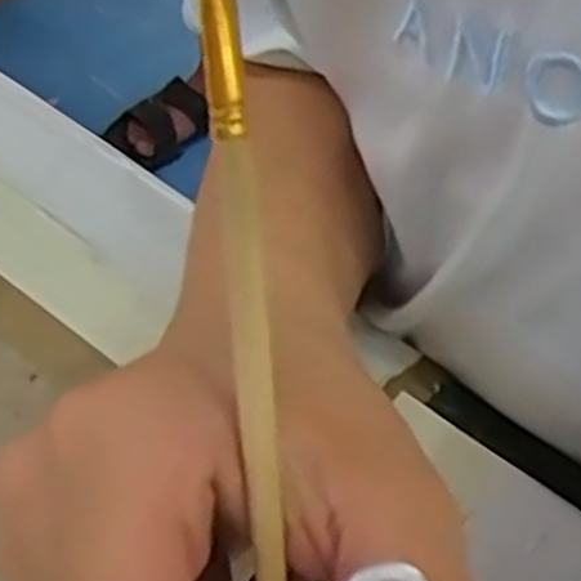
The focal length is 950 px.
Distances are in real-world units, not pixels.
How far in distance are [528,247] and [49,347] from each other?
165 mm

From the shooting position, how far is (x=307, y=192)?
1.009ft

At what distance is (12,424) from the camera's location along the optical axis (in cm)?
30.9

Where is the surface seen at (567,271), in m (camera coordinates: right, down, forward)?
(0.073, -0.006, 0.263)

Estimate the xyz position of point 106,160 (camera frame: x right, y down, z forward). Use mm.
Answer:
(-77, -55, 389)

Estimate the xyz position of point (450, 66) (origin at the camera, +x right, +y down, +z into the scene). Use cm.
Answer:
(3.9, -5.6, 24.0)

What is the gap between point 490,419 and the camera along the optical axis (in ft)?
1.18

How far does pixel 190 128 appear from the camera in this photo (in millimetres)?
1453

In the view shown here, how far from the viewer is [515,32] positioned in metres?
0.22

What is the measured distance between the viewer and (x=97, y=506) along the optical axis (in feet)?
0.51

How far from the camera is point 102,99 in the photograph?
166.2 centimetres

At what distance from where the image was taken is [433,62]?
0.24 meters

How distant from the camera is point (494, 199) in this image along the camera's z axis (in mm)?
260

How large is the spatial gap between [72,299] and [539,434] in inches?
6.91
